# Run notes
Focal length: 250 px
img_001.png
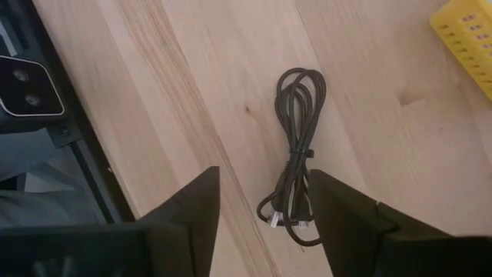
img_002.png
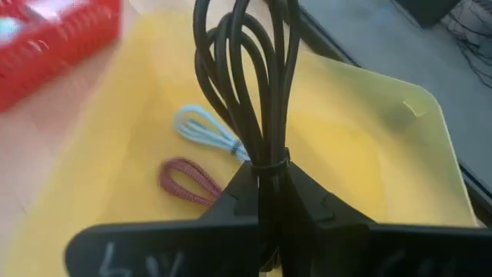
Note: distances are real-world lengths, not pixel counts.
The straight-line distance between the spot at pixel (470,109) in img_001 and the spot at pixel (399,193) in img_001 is 8.4 cm.
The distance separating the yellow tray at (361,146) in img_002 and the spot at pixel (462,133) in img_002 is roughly 210.2 cm.
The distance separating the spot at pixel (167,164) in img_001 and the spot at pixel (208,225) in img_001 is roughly 14.2 cm.
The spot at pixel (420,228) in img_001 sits 6.5 cm from the camera.
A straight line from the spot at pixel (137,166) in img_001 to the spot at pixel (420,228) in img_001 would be 19.9 cm long.
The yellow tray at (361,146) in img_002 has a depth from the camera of 26.7 cm.
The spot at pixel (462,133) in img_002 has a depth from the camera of 179.6 cm.
